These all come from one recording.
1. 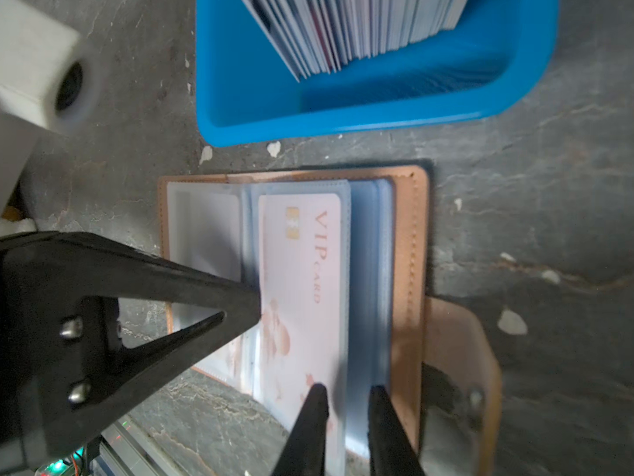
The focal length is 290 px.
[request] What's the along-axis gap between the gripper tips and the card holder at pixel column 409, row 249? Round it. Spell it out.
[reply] One inch.
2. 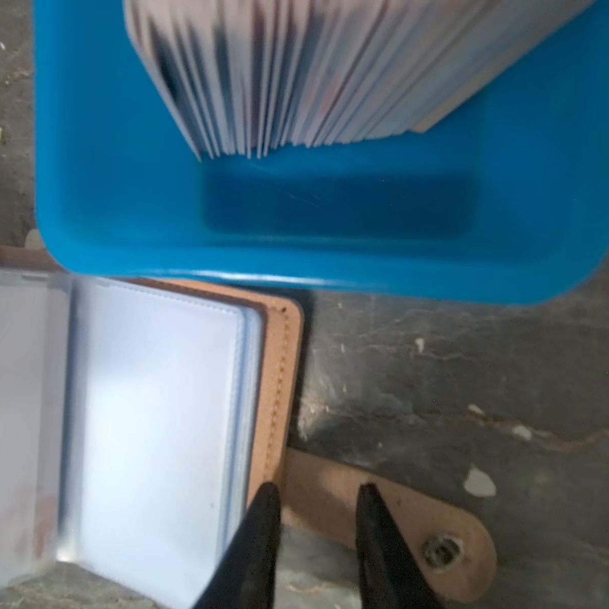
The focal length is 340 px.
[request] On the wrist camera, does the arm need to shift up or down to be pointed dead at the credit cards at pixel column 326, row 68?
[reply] Up.
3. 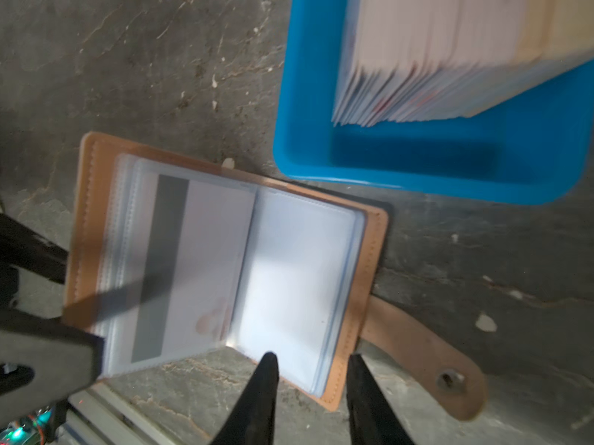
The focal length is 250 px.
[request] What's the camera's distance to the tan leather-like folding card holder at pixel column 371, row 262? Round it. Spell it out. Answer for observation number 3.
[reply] Five inches.
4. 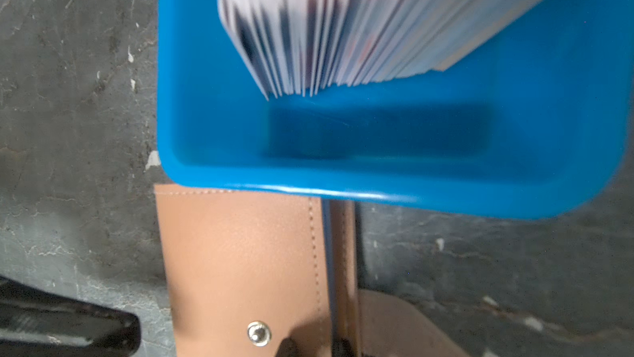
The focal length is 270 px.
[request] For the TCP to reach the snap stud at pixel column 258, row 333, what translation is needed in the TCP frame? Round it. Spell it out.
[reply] Left by one inch, then up by zero inches, then forward by zero inches.
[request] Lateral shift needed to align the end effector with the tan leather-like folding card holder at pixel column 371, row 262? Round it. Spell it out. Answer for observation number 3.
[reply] Right by one inch.
